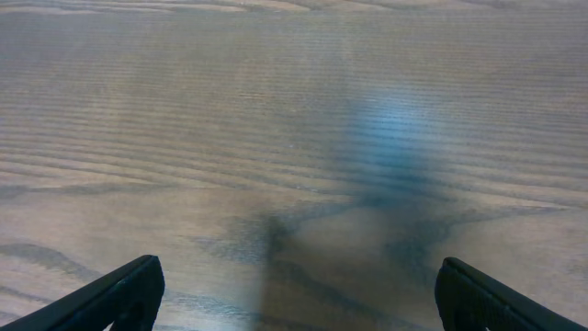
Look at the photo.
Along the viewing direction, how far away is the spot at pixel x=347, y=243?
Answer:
I'd estimate 18.3 centimeters.
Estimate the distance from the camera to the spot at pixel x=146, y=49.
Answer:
I'd estimate 27.6 centimeters.
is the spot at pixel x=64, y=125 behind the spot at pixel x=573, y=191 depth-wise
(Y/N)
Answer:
Y
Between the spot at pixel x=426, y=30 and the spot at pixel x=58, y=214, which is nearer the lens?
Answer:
Pretty sure it's the spot at pixel x=58, y=214.
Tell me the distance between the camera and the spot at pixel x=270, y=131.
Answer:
22.4 centimeters or so.
